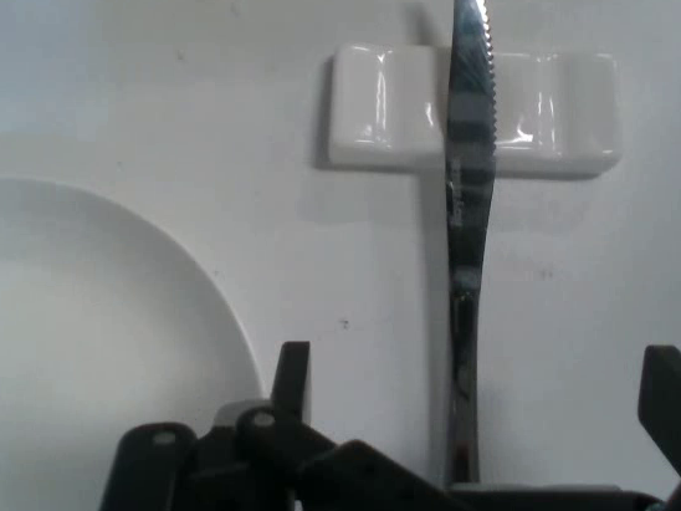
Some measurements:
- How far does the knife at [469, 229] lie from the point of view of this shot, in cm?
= 26.2
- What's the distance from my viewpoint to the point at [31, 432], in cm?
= 25.5
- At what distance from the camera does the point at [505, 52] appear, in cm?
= 26.4
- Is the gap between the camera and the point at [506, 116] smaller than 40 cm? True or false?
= True
